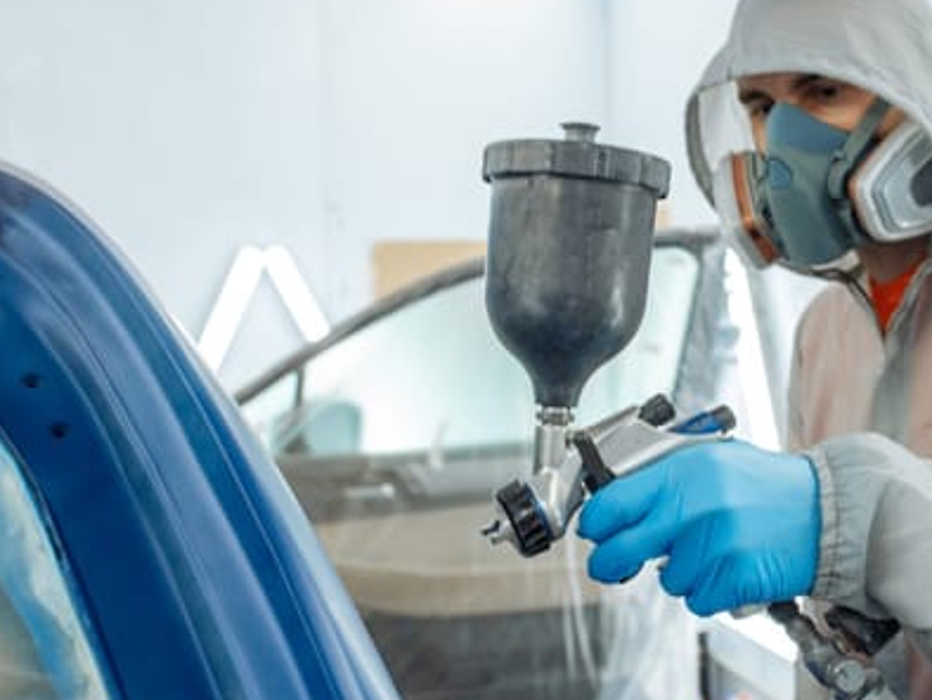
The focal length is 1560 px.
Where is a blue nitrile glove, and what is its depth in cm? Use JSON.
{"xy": [713, 526], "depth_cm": 88.4}
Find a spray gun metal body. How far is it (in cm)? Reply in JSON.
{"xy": [590, 467], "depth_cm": 85.5}
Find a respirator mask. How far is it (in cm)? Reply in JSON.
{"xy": [822, 185], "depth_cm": 113.9}
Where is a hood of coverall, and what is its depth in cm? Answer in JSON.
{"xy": [852, 46], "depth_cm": 111.4}
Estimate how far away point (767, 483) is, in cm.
89.2
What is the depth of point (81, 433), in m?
0.750
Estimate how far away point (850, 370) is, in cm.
121.0
